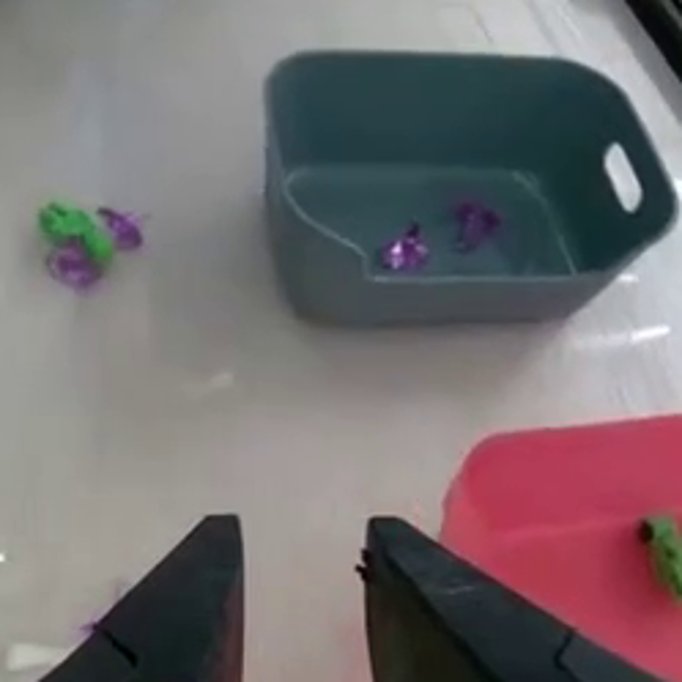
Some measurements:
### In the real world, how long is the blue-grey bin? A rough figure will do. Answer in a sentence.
I'd guess 6 inches.

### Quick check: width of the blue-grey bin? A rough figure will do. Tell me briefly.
roughly 4 inches

